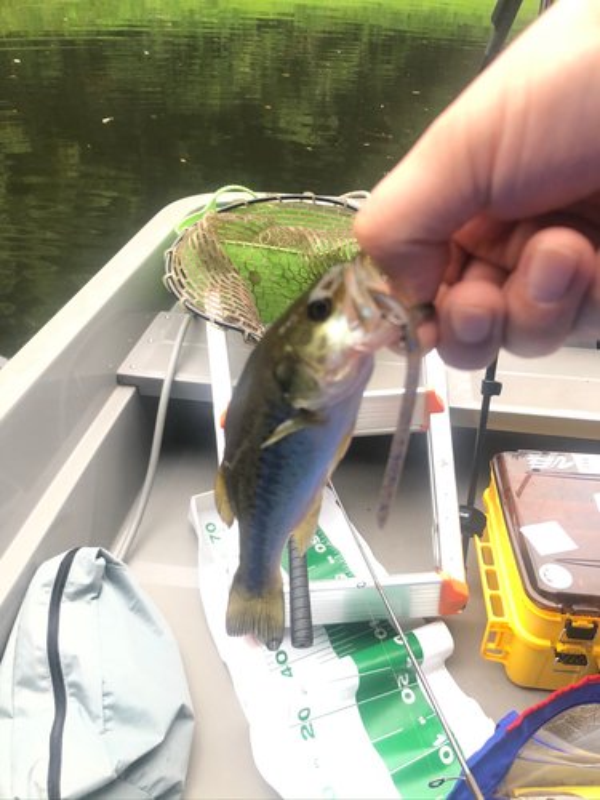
The estimated depth of the fishing net located at (258, 258) from the camera is 1.43 m.
